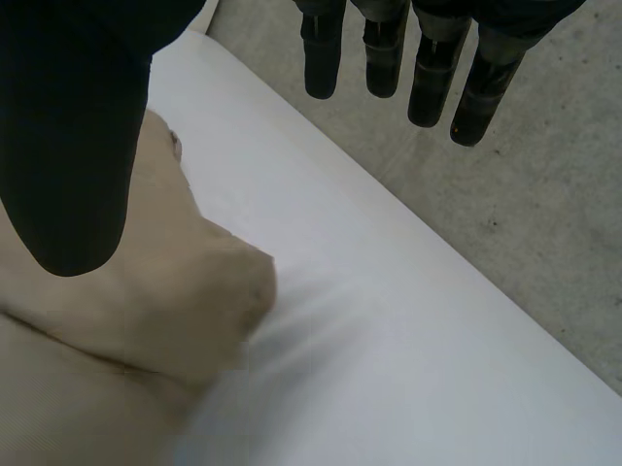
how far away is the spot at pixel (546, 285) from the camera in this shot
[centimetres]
The camera is 59.7 cm from the spot at pixel (546, 285).
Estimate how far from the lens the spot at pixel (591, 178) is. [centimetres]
54.7 cm from the camera.
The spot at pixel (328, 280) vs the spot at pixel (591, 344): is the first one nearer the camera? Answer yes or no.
Yes
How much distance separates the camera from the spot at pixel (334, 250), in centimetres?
Depth: 43.3 cm.
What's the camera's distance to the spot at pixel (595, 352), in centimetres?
Somewhere near 57.2 cm.
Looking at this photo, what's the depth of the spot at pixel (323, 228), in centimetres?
Its depth is about 46.0 cm.
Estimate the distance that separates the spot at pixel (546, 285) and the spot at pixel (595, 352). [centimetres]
It comes to 11.7 cm.
